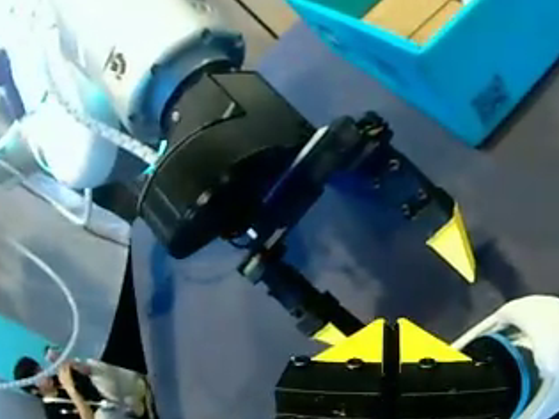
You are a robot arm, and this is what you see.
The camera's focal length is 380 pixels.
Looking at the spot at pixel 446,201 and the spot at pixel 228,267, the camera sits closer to the spot at pixel 446,201.
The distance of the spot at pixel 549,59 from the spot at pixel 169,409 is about 73.1 cm.
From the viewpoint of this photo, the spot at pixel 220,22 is 20.8 cm away.
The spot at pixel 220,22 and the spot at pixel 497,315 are 24.3 cm apart.
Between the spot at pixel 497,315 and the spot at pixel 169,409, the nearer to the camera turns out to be the spot at pixel 497,315.
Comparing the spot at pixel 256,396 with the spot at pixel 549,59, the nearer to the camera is the spot at pixel 549,59.
